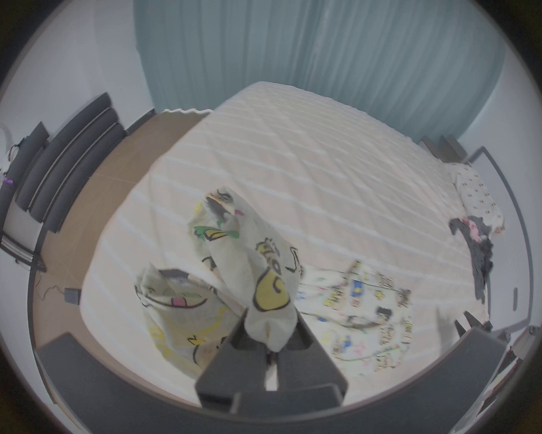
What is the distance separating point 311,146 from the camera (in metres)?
0.459

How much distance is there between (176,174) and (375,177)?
638 millimetres

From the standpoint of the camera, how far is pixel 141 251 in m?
0.244

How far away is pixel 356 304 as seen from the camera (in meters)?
0.220

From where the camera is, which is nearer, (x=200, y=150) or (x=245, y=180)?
(x=245, y=180)

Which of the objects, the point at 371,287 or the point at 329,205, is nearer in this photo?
the point at 371,287

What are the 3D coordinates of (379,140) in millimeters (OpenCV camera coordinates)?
(575, -400, 596)

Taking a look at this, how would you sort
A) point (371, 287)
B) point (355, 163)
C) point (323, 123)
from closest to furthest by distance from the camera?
point (371, 287) < point (355, 163) < point (323, 123)

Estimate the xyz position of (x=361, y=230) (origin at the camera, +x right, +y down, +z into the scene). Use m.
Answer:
(0.233, 0.034, 0.334)

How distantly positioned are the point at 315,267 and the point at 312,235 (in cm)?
6.9

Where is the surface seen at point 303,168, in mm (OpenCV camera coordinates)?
(96, -138, 401)

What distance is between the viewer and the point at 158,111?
1.248 metres

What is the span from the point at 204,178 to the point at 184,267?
0.219m

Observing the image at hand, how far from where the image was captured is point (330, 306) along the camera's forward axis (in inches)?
8.16

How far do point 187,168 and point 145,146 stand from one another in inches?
47.44

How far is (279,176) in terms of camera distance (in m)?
0.379

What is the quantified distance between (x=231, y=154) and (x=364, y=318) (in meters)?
0.509

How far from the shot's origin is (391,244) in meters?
0.325

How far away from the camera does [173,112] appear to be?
1277 mm

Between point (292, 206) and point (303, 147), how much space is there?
0.244m

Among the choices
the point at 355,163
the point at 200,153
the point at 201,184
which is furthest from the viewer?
the point at 355,163

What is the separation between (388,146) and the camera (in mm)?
586

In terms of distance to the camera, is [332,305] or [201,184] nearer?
[332,305]
